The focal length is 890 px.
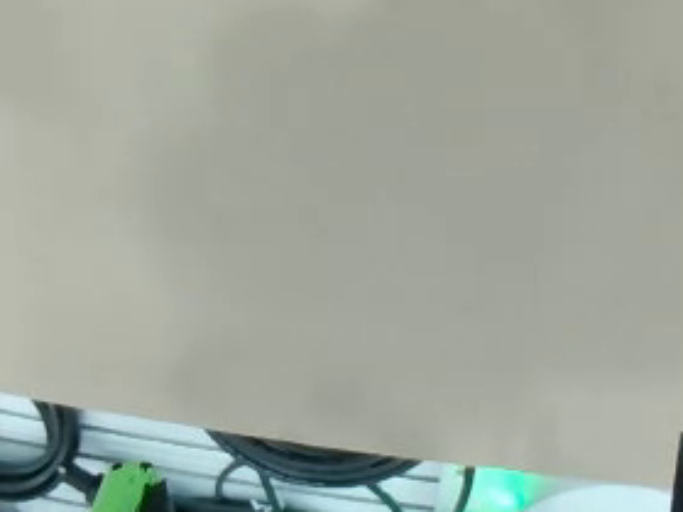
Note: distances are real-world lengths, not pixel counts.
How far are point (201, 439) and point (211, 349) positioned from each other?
0.270m

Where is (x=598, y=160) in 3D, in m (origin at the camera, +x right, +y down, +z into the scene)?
(0.075, -0.028, 0.252)

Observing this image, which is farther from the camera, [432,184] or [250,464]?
[250,464]

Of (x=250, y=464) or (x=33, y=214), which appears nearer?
(x=33, y=214)

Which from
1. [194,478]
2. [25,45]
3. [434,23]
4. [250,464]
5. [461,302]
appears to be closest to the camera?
[434,23]

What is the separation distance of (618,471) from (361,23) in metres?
0.199

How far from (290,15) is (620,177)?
0.352ft

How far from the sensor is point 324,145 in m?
0.265

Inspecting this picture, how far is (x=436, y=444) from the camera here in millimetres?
332

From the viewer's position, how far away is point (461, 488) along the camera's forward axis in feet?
1.748

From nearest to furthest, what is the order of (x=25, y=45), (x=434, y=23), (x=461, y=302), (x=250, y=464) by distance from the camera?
(x=434, y=23), (x=25, y=45), (x=461, y=302), (x=250, y=464)

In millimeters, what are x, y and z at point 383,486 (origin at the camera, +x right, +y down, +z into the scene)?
(26, 151, 571)

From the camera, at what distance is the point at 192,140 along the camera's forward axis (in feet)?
0.889

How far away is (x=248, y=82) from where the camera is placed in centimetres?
25.6

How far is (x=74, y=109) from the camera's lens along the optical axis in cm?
27.1

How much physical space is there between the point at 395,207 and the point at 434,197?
0.013m

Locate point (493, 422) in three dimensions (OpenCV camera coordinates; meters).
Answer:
(0.056, 0.062, 0.321)

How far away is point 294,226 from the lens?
283mm

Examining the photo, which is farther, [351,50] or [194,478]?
[194,478]

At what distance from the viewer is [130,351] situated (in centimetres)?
32.8

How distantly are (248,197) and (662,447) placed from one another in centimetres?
17.9

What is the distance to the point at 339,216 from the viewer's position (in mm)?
279

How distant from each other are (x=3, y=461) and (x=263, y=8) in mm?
495
